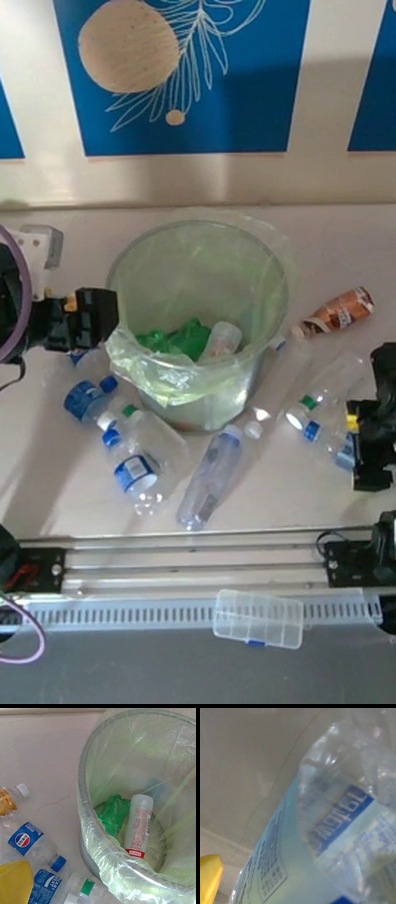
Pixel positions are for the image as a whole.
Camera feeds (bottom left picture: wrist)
For alignment with the red-edged label at (137,828), is a rightward move of the end effector required? Return a boolean.
true

How far must I translate sideways so my jaws align with the crushed green bottle at (111,815)?
left: 0.028 m

What depth does the camera see the crushed green bottle at (111,815) at?
0.467 m

How far does the arm still need to advance before the fingertips are even with the red-edged label at (137,828)?
0.309 m

